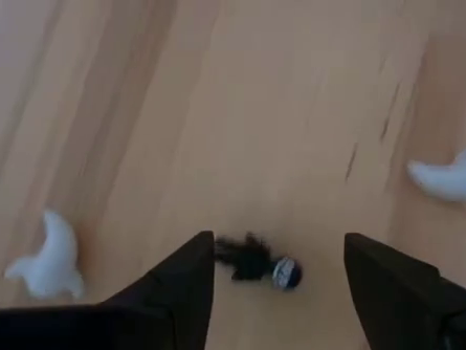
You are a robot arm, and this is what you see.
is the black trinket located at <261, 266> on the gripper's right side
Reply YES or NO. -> NO.
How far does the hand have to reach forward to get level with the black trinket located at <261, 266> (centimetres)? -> 1.4
